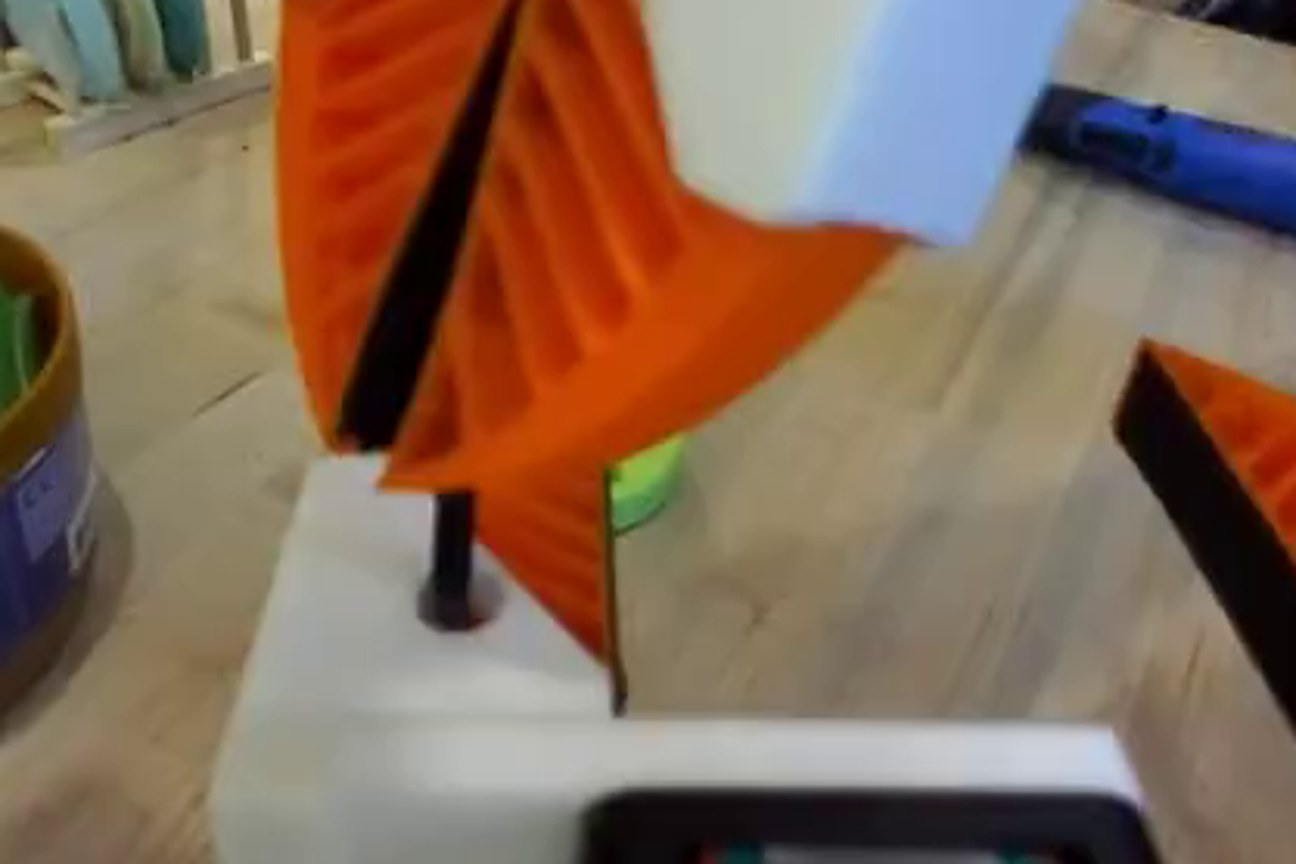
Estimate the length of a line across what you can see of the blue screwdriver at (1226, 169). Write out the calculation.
Actual span ≈ 4.3 cm
Edges: (1215, 209), (1239, 128)
Span in the image = sqrt((1239 - 1215)^2 + (209 - 128)^2) = 84 px
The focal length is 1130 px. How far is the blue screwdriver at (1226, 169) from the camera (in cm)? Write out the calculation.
Depth = focal length * actual span / span in the image = 1130 * 4.3 / 84 = 57.8 cm
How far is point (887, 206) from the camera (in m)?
0.10
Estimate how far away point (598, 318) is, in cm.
12.4
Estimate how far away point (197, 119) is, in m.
0.59
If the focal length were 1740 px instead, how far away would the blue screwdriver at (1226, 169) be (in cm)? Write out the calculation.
Depth = focal length * actual span / span in the image = 1740 * 4.3 / 84 = 89.1 cm
